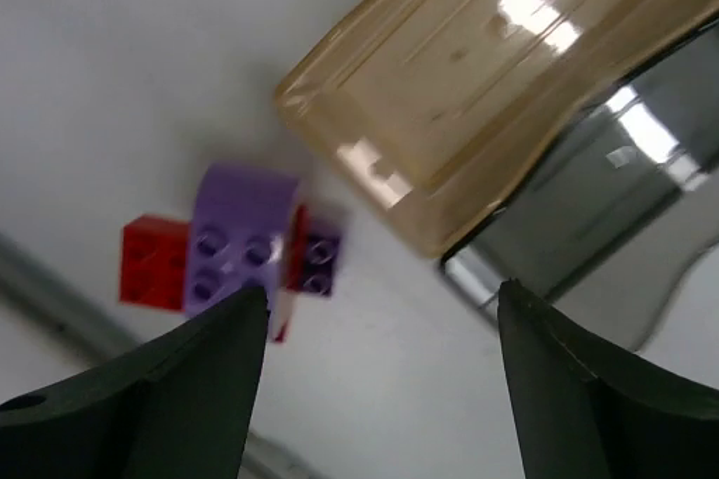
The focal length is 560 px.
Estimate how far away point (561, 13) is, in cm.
23.3
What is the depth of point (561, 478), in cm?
9.1
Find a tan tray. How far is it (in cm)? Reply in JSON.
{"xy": [434, 96], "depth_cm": 24.4}
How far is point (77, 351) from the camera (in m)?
0.283
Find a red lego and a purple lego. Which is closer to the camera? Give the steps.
Red lego: pixel (153, 240), depth ~ 20.4 cm
Purple lego: pixel (238, 247), depth ~ 18.3 cm
Compare the depths: 18.3 < 20.4
Answer: purple lego
